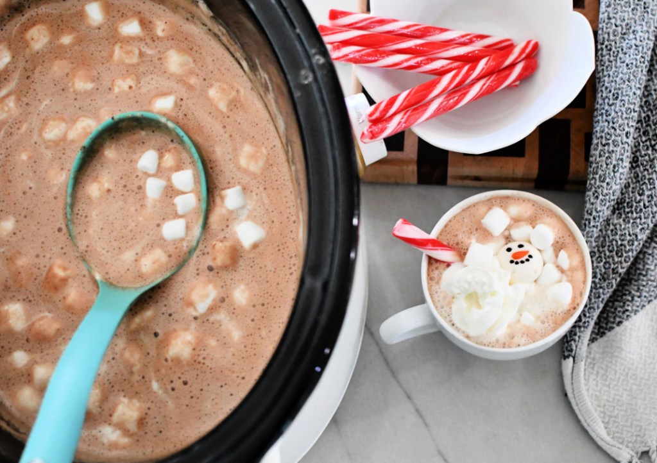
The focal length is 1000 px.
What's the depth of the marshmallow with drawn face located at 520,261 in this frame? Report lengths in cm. 54.7
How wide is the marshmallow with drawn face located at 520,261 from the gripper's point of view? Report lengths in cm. 2.6
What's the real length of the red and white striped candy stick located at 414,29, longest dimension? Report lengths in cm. 10.8
